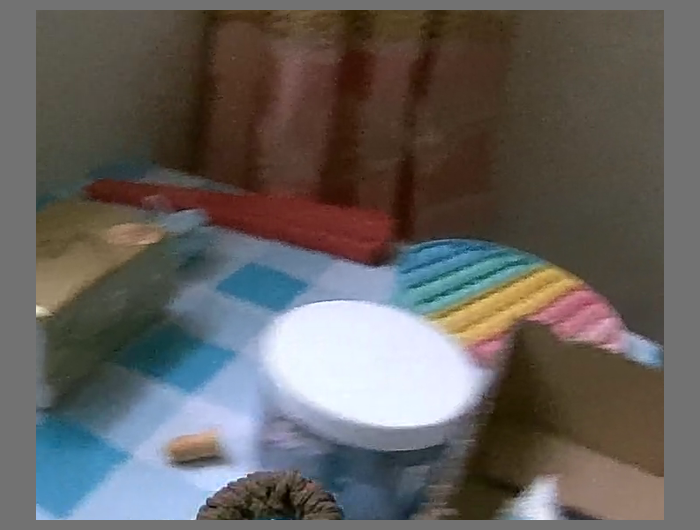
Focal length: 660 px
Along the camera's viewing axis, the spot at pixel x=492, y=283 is 0.528 meters out.
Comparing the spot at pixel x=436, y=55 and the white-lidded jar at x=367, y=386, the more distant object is the spot at pixel x=436, y=55.
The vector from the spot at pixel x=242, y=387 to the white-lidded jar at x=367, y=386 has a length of 0.114 meters.
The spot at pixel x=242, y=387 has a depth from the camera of 0.361 meters.
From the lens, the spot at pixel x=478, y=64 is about 0.968 meters away.
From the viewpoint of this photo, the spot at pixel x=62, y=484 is 0.267 meters away.
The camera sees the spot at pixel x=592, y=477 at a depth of 0.339 meters.
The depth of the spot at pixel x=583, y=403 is 0.353 meters.
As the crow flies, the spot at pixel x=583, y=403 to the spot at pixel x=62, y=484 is 0.280 meters.
